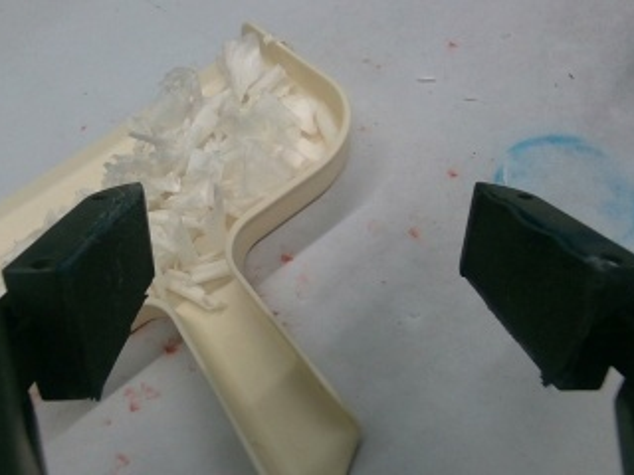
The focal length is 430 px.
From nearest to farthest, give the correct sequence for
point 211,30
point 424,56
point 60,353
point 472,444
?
1. point 60,353
2. point 472,444
3. point 424,56
4. point 211,30

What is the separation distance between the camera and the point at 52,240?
7.5 centimetres

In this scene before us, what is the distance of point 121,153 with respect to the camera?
0.650ft

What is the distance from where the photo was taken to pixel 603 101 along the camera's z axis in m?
0.172

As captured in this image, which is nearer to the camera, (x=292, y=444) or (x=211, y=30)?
(x=292, y=444)

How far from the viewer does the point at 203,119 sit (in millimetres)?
166

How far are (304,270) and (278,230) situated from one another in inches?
0.79

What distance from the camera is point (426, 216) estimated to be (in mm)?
158

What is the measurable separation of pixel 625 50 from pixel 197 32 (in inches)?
7.96

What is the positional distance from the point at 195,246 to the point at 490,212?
0.099m

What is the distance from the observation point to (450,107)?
0.182 metres

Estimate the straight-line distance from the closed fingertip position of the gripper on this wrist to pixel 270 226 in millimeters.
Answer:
52

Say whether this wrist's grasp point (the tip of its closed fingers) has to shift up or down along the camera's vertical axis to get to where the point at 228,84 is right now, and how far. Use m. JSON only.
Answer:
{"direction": "up", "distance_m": 0.064}

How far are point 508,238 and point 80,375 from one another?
8.4 centimetres

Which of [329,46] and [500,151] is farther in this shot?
[329,46]

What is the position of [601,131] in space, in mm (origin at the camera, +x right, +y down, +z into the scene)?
(104, -39, 165)

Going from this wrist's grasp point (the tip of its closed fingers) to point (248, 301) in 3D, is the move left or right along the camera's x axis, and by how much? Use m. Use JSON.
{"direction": "left", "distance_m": 0.021}

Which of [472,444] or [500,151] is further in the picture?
[500,151]

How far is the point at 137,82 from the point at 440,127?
0.157m

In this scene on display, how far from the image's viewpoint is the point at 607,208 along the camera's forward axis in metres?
0.150

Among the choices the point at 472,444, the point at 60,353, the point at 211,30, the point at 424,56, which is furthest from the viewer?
the point at 211,30

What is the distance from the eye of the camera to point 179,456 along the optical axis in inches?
5.02

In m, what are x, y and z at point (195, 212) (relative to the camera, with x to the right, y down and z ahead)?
(-0.043, -0.009, 0.149)

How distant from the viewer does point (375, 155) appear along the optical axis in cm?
17.5

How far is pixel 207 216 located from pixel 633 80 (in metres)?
0.171

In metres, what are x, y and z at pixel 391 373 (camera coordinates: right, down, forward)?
(0.022, 0.041, 0.133)

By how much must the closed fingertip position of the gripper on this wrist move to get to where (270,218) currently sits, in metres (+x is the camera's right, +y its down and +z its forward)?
(-0.014, -0.002, 0.047)
